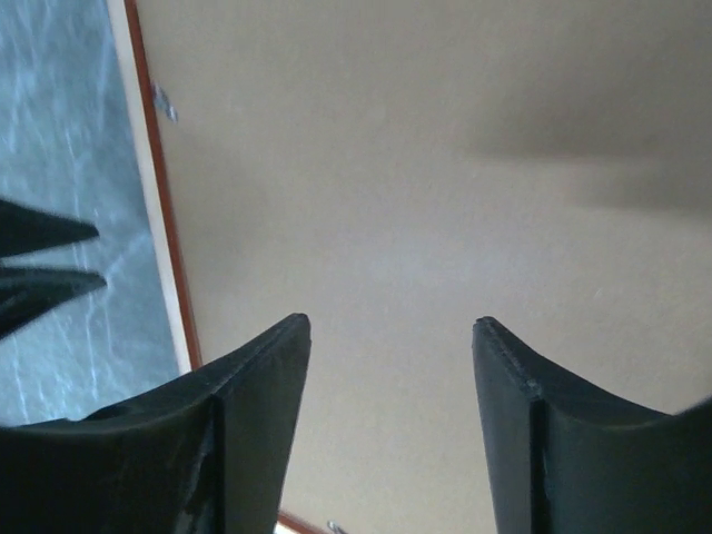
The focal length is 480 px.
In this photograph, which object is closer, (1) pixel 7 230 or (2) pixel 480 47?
(2) pixel 480 47

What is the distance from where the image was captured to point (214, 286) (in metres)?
0.325

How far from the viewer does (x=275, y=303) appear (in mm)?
299

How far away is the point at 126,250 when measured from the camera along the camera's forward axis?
1.261 ft

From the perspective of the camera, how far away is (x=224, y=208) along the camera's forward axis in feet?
0.962

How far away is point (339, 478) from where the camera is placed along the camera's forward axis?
328 mm

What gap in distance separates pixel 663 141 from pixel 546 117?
0.142ft

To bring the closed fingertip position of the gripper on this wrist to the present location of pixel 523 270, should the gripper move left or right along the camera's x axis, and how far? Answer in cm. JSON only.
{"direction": "right", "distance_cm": 6.3}

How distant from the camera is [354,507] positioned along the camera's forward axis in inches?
13.07

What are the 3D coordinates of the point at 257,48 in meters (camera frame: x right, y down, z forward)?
(-0.047, -0.107, 0.240)

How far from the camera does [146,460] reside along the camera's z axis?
2.41 inches

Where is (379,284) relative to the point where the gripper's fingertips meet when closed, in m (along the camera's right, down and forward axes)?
(0.002, -0.009, 0.103)

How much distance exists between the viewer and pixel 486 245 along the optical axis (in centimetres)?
21.4

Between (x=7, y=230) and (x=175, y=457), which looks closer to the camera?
(x=175, y=457)

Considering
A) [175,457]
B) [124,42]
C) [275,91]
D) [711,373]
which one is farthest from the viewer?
[124,42]

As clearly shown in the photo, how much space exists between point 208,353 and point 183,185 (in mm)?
123

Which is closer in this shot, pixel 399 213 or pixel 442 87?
pixel 442 87

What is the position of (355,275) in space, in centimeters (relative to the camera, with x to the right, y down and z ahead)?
(0.0, 0.4, 25.8)

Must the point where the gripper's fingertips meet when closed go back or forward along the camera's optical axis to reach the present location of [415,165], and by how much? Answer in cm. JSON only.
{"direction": "forward", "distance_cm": 6.6}

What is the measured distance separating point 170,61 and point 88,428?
0.843 ft

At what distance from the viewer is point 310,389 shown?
1.018ft

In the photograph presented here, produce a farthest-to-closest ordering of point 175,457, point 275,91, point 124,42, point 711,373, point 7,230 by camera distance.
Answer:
point 7,230
point 124,42
point 275,91
point 711,373
point 175,457

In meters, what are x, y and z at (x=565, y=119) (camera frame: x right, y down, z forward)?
(0.081, -0.057, 0.178)

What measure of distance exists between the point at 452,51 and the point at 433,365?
0.497 feet

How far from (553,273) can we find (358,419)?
0.155 meters

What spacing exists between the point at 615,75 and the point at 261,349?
15.2 cm

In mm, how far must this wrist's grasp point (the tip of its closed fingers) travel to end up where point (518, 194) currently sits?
90
